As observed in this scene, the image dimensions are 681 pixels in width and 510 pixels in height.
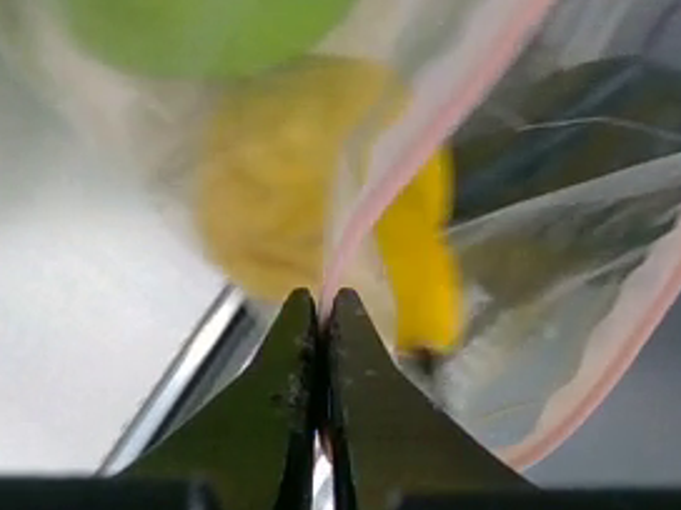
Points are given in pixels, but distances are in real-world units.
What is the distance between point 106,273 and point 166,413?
0.212 ft

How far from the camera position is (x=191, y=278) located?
40.6cm

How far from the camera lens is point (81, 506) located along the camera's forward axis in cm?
3.5

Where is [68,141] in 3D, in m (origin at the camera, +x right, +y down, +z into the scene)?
(-0.103, -0.044, 0.367)

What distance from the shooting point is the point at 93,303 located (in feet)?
1.242

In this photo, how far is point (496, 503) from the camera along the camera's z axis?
0.035 meters

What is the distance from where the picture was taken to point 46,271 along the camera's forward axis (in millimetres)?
365

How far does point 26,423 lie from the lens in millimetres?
365

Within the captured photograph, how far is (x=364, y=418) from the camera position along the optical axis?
3.78 inches

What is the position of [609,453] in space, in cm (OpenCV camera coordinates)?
(16.3, 11.9, 60.4)

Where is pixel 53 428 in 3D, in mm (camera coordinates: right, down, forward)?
(-108, 64, 372)

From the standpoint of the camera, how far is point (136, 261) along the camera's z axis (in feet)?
1.276

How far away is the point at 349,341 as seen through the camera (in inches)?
4.80
